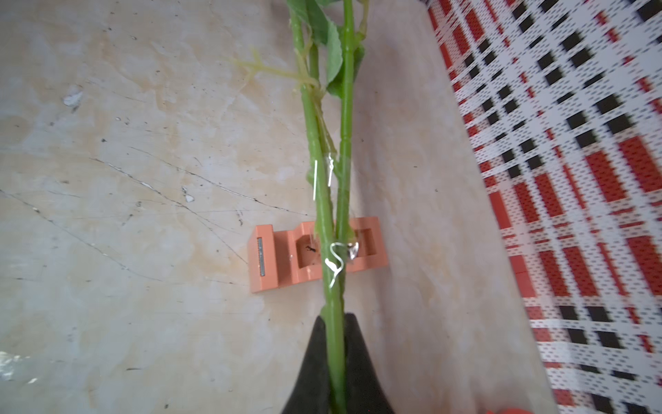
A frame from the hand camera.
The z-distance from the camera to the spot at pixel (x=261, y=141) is 26.4 cm.
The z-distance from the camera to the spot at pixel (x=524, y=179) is 41.2 cm.
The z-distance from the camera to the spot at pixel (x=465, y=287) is 32.7 cm.
